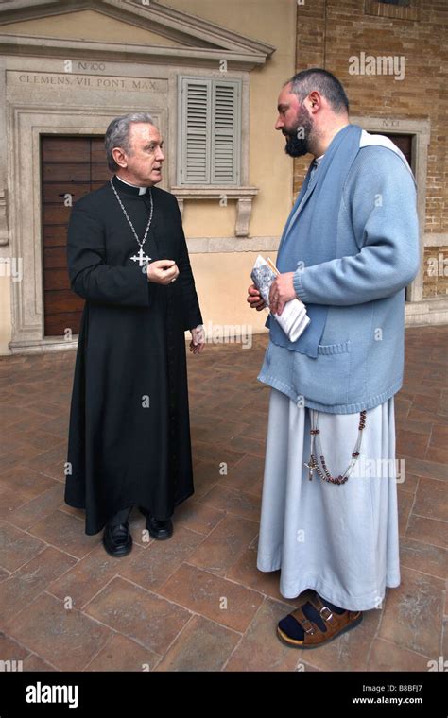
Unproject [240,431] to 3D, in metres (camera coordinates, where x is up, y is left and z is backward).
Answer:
(-0.55, -0.13, -4.41)

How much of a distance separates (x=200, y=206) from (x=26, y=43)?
103 inches

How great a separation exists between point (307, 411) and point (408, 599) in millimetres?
976

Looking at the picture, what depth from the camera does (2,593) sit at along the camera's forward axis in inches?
96.9

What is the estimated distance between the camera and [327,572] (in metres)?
2.21

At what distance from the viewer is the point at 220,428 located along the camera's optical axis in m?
4.47

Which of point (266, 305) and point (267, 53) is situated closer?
point (266, 305)

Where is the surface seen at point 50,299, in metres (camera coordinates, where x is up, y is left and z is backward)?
(0.73, 2.14, -7.14)

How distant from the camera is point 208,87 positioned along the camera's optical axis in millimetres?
7094

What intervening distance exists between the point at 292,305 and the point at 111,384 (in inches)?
43.3

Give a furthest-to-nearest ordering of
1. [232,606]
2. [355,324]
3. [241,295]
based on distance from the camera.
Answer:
[241,295]
[232,606]
[355,324]

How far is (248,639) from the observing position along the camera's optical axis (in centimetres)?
218

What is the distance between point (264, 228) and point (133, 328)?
544 cm

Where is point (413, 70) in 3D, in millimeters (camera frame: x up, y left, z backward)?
(4171, -2737, -8359)

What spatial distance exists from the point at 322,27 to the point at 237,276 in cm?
348

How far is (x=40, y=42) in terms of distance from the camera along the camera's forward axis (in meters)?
6.31

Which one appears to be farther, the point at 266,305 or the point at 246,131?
the point at 246,131

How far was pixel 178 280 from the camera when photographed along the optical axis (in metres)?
2.96

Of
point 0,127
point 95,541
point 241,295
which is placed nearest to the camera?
point 95,541

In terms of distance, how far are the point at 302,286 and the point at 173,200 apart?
126 cm

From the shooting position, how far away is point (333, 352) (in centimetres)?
197

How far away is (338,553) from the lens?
2.10m

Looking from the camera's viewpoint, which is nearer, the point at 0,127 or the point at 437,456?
the point at 437,456
